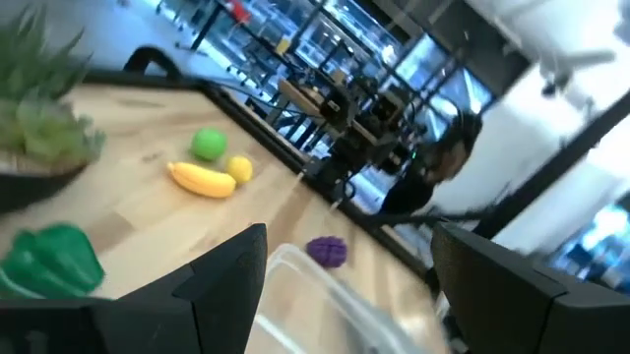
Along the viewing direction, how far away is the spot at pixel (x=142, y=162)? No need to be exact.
39 cm

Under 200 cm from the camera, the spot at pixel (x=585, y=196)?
No

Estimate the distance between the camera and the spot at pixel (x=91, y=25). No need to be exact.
291 cm

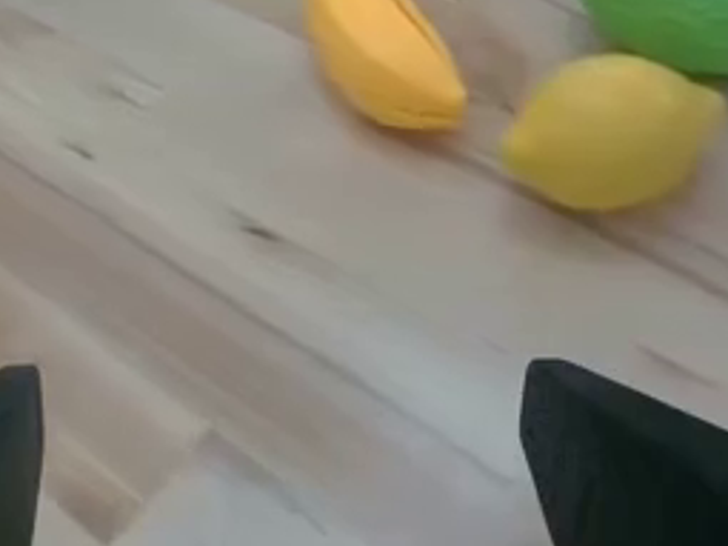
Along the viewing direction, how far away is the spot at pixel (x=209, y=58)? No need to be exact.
33 cm

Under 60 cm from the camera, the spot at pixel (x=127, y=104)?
Yes

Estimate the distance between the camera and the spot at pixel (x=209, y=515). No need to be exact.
25 cm

